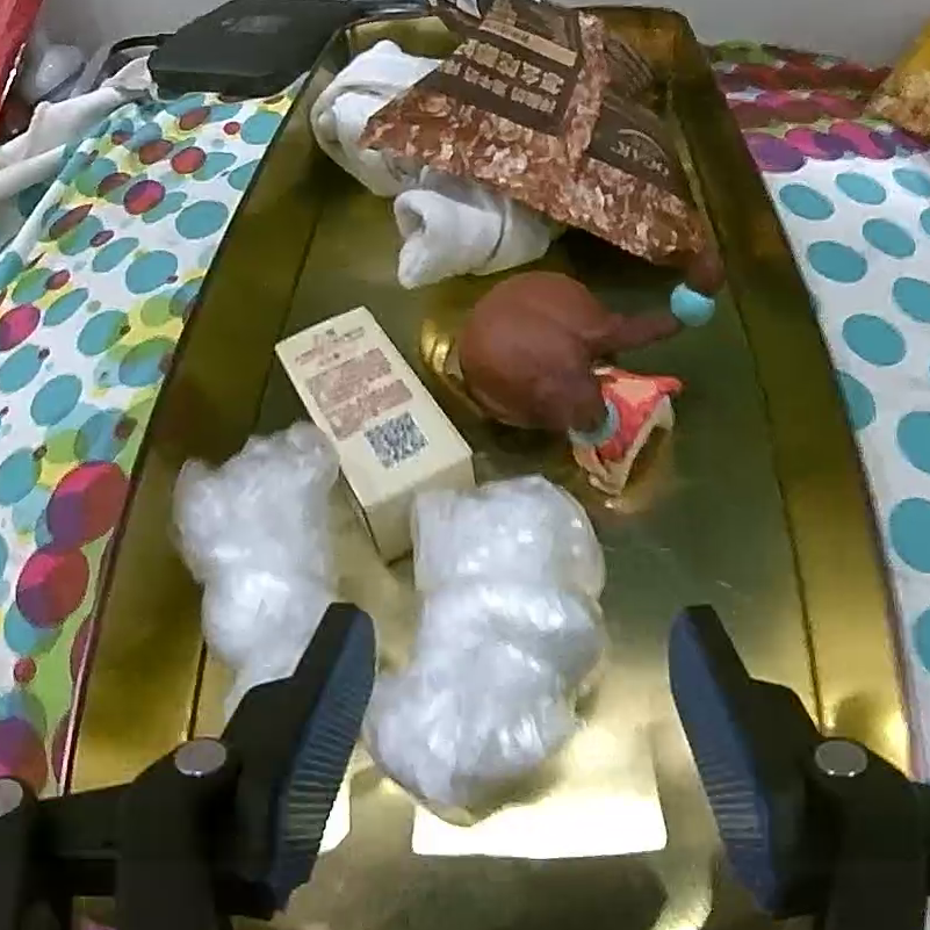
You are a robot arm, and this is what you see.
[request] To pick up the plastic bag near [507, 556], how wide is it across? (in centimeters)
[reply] 3.7 cm.
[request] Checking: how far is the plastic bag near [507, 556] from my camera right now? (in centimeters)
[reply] 14.6 cm.
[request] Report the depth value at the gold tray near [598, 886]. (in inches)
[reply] 5.3 in.
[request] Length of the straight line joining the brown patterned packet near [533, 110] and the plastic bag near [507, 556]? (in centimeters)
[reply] 14.5 cm.
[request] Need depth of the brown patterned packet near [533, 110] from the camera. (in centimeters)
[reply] 21.3 cm.
